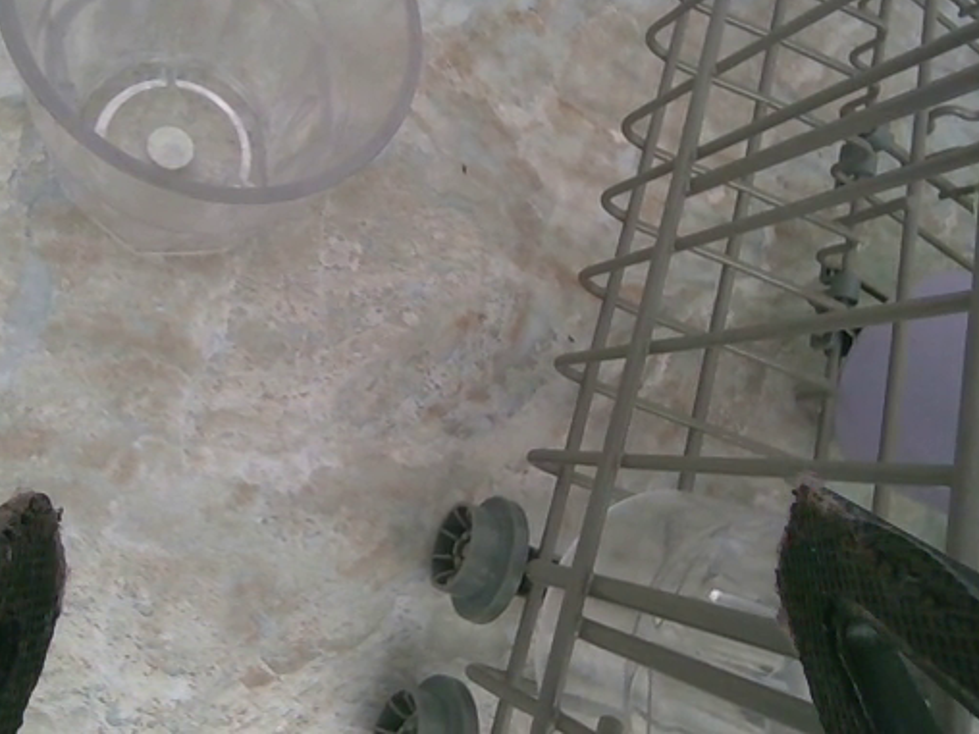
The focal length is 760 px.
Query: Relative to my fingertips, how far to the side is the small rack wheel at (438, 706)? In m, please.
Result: Right: 0.005 meters.
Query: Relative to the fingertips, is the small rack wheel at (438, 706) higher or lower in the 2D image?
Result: Lower.
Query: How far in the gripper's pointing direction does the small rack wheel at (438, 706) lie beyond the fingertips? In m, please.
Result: 0.055 meters.
